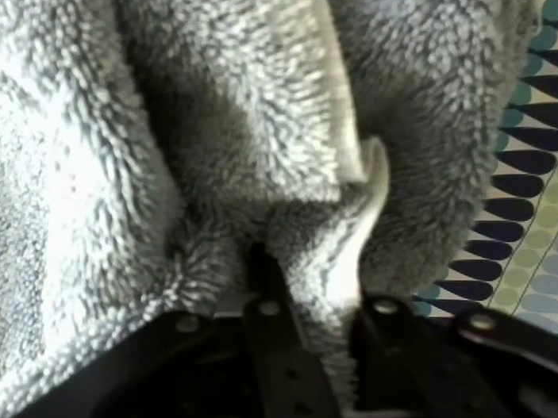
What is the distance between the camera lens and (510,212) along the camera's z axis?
456 mm

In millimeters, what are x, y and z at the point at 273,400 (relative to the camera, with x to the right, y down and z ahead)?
(-1, 30, 92)

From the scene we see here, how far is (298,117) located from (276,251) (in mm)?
37

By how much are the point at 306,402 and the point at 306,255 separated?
46 mm

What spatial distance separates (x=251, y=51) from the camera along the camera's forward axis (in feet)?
0.366

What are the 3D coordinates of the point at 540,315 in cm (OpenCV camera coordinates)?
(20.5, 8.5, 50.2)

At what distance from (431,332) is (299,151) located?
0.151ft

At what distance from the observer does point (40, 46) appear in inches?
4.01

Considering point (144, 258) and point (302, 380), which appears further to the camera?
point (144, 258)

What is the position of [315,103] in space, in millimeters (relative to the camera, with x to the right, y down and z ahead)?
(7, -21, 117)

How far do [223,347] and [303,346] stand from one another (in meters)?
0.019

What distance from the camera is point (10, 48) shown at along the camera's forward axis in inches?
3.98

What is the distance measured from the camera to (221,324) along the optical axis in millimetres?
129

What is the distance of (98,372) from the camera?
3.99 inches

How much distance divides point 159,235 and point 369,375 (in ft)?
0.168

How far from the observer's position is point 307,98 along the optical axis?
0.116 meters

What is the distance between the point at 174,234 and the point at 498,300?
1.377 feet

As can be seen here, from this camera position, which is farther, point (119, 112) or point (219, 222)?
point (219, 222)

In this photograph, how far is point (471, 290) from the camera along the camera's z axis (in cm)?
49.2

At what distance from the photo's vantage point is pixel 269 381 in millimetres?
97
